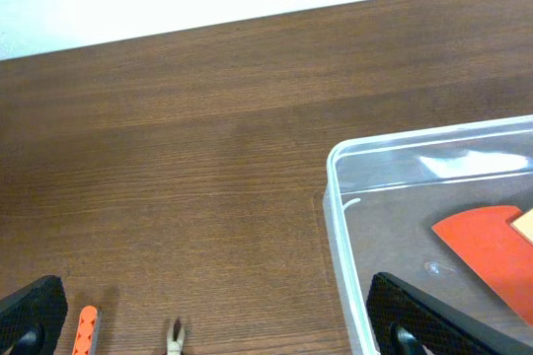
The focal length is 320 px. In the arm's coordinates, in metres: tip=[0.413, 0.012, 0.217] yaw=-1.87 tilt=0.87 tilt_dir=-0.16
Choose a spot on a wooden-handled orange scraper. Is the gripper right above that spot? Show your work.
Wooden-handled orange scraper: at (478, 233)
Going straight down, the gripper lands at: (254, 309)
Offset right in the image ≈ 0.207 m
Offset up in the image ≈ 0.066 m
Image right, in the arm's axes = (cos(yaw), sin(yaw)) = (cos(-1.87), sin(-1.87)) = (-0.295, -0.956)
Image up, in the arm's axes = (-sin(yaw), cos(yaw)) = (0.956, -0.295)
Move = offset right × image right + offset up × image up = 0.207 × (-0.295, -0.956) + 0.066 × (0.956, -0.295) = (0.002, -0.217) m
Target = tip + move = (0.413, 0.012) + (0.002, -0.217) = (0.415, -0.205) m
Length of the move = √(0.002² + (-0.217)²) = 0.217 m
Lined up (within 0.02 m)? 0.217 ≥ 0.02, so no
